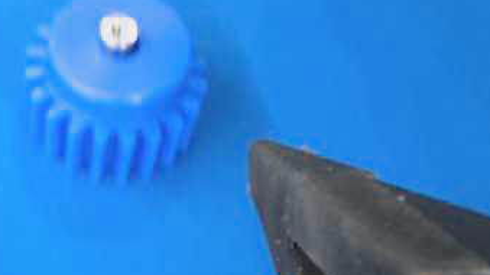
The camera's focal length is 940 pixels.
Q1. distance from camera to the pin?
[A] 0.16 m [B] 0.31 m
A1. [B]

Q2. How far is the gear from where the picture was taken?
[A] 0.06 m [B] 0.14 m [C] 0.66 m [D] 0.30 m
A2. [D]

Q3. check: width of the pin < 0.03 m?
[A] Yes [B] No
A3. [A]

